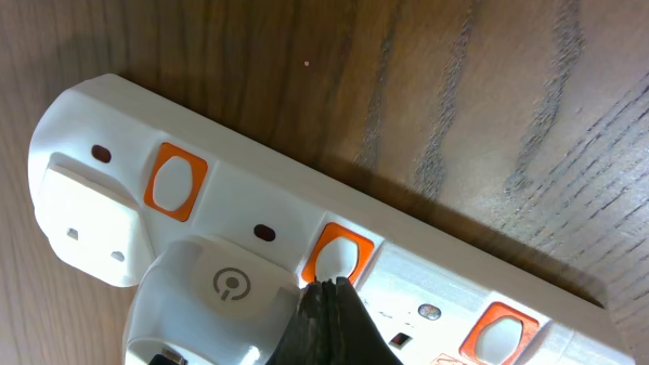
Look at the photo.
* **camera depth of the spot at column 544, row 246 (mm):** 112
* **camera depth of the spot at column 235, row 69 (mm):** 105
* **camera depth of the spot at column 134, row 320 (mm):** 88
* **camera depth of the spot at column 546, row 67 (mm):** 86
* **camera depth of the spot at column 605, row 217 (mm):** 102
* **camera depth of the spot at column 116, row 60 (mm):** 113
